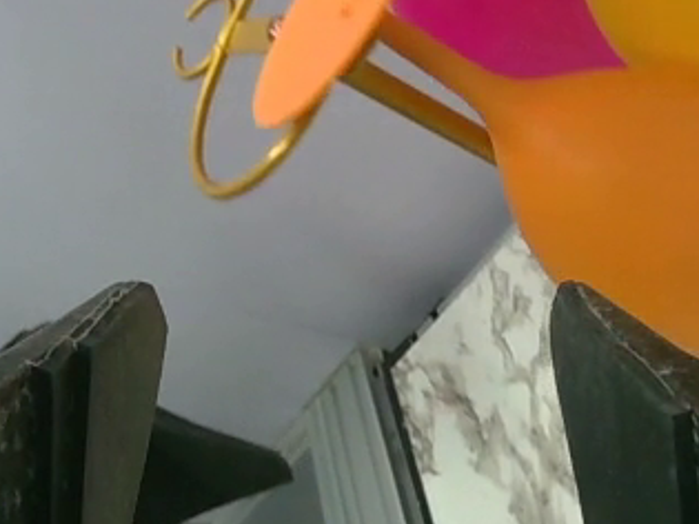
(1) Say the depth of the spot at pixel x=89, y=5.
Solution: 0.546 m
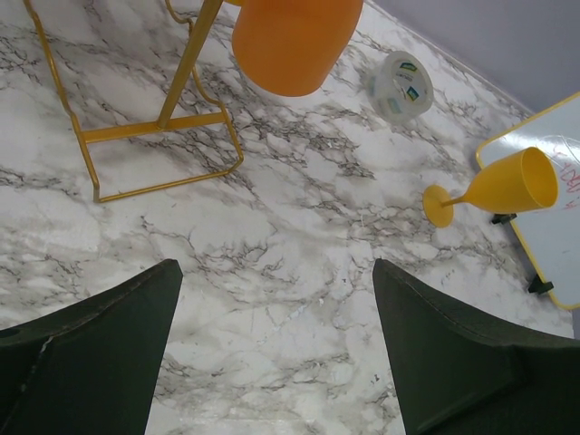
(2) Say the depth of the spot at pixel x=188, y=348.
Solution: 0.373 m
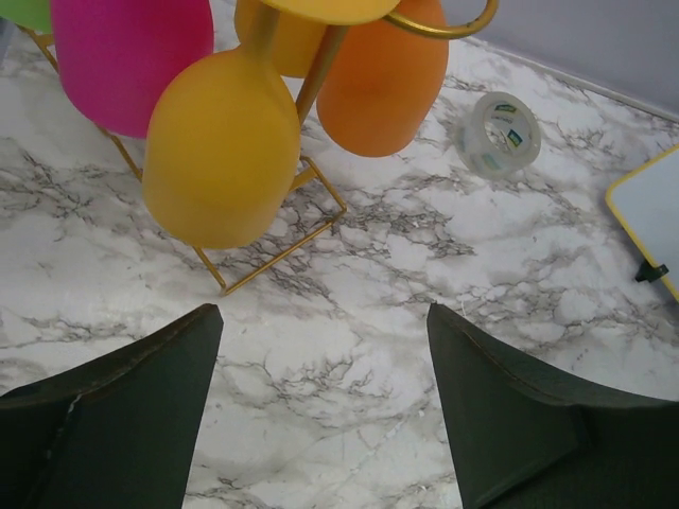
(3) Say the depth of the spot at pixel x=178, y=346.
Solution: 0.110 m
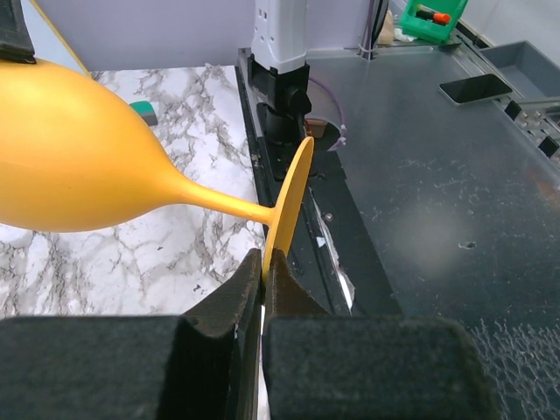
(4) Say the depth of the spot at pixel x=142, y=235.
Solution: 0.461 m
